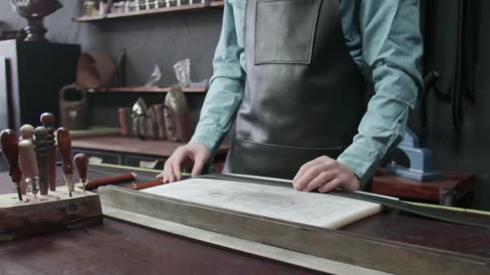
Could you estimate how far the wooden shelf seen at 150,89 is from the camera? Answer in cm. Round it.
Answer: 343
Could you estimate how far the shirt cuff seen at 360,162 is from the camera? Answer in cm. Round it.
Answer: 175
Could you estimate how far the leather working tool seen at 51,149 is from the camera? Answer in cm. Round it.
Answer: 154
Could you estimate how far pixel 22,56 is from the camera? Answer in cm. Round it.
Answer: 360
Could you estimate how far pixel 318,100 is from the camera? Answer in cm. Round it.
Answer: 189
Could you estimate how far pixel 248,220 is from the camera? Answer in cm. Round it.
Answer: 144
